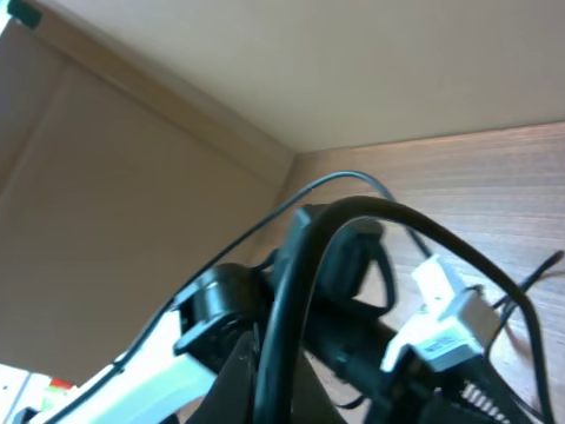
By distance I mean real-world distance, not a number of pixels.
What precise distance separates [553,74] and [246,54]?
484 mm

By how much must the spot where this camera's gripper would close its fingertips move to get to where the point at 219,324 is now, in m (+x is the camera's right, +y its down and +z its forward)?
(-0.042, 0.046, 0.179)

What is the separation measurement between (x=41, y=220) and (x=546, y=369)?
94.7 centimetres

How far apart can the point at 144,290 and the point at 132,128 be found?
1.315 ft

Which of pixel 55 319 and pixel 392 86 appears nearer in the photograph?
pixel 392 86

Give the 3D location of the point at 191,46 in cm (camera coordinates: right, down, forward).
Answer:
(-18.7, -33.8, 77.2)

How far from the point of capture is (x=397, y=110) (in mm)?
675

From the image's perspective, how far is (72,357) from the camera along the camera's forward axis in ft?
2.893

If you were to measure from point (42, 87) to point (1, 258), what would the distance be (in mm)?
390

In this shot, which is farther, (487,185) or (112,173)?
(112,173)

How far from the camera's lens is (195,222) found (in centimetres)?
99.6

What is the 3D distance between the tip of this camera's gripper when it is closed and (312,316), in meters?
0.227

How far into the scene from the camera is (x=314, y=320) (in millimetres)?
312

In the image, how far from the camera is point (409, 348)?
0.269 m

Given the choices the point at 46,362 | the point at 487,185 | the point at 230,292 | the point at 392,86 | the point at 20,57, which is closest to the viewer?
the point at 230,292

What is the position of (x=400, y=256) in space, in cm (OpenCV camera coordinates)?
(19.7, 7.4, 64.3)

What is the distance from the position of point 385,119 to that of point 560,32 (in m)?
0.334

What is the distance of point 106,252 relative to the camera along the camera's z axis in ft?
2.971

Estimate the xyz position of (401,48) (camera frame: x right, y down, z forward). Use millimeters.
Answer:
(164, -224, 528)

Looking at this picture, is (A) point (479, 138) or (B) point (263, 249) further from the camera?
(B) point (263, 249)

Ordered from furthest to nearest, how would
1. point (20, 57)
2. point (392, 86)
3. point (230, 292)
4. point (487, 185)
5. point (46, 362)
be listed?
1. point (46, 362)
2. point (20, 57)
3. point (392, 86)
4. point (487, 185)
5. point (230, 292)

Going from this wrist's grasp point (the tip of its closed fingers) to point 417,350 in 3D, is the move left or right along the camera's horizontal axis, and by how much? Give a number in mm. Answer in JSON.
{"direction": "right", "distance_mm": 92}

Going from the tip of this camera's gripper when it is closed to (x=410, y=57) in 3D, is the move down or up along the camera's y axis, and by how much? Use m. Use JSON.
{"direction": "up", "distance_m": 0.251}

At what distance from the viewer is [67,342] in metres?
0.877

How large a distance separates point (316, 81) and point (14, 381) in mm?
2509

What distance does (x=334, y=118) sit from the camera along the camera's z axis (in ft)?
2.654

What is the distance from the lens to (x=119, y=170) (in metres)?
0.913
